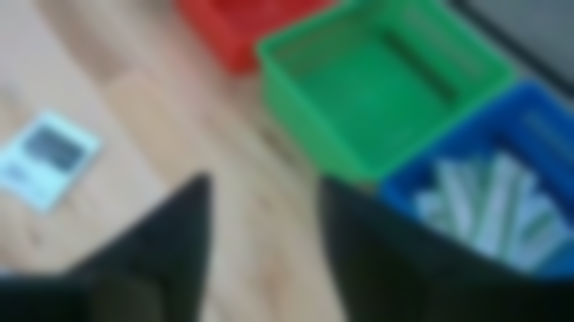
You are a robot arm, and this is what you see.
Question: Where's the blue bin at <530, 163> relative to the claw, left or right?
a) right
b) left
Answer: a

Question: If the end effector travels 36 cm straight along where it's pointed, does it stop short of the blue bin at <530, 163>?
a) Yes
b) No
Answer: b

